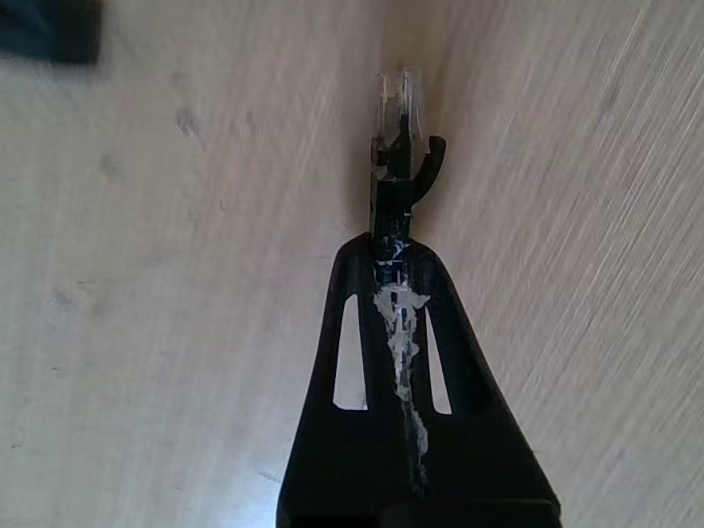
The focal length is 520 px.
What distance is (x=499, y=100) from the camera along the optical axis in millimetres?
125

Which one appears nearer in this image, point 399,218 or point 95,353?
point 399,218

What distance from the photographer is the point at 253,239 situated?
0.139 metres

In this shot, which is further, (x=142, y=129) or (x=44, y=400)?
(x=44, y=400)

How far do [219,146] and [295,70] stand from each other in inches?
1.04

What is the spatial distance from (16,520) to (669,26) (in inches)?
9.77

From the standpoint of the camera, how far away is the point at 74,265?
0.459ft

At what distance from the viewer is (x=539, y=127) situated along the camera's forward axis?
12.8cm

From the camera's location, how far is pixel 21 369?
15.4cm

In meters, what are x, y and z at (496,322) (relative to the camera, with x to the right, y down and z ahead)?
(0.041, 0.016, 0.146)

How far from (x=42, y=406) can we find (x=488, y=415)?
0.476 feet

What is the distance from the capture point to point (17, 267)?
140 mm

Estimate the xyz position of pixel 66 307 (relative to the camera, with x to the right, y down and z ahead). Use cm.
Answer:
(-8.3, 1.3, 14.5)

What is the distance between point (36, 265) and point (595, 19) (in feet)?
0.510

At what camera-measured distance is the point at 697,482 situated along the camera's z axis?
0.547 feet

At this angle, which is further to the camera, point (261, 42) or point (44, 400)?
point (44, 400)

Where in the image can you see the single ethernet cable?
[385,105]

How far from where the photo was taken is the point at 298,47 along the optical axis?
12.0cm
